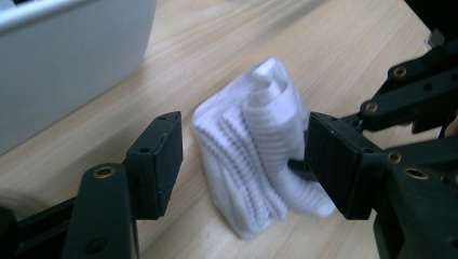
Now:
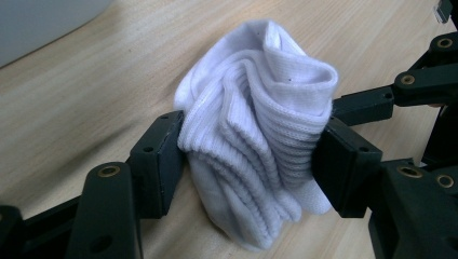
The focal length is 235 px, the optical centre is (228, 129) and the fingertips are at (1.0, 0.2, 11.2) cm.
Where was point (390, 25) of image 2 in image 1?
[378, 60]
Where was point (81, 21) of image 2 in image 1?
[114, 81]
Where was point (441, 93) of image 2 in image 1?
[406, 112]
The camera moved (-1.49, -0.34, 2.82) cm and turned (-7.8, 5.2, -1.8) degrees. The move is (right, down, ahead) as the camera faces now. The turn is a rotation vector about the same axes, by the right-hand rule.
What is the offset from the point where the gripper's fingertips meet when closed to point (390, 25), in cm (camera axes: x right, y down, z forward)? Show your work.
Match in image 1: (378, 60)
Lens distortion: small
With the camera's turn undone = (378, 60) rotated by (7.8, -5.2, 1.8) degrees = (358, 33)
Disparity in x = 358 - 390 = -32 px
Pixels from centre = 358 - 228 = 130 px
Depth = (focal length × move right - pixels from centre × move ahead) / disparity = (235 × (-1.49) - 130 × 2.82) / (-32) = (-350.15 - 366.6) / (-32) = -716.75 / (-32) = 22.4 cm
Right of the camera ≈ 15.6 cm
Down from the camera ≈ -10.1 cm
Offset = (right, down, depth) - fingertips = (15.6, -10.1, 22.4) - (1.0, 0.2, 11.2) = (14.6, -10.3, 11.2) cm
Between the fingers? no
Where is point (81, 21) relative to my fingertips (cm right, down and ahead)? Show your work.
Match in image 1: (114, 81)
Lens distortion: small
With the camera's turn undone = (114, 81) rotated by (7.8, -5.2, 1.8) degrees = (83, 39)
Disparity in y = 39 - 21 = 18 px
Pixels from centre = 39 - 129 = -90 px
Depth = (focal length × move down - pixels from centre × move ahead) / disparity = (235 × (-0.34) - (-90) × 2.82) / 18 = (-79.9 - (-253.8)) / 18 = 173.9 / 18 = 9.7 cm
Right of the camera = (x - centre x) × depth / focal length = (81 - 228) × 9.7 / 235 = -6.1 cm
Down from the camera = (y - centre y) × depth / focal length = (21 - 129) × 9.7 / 235 = -4.5 cm
Offset = (right, down, depth) - fingertips = (-6.1, -4.5, 9.7) - (1.0, 0.2, 11.2) = (-7.1, -4.7, -1.5) cm
Between the fingers? no
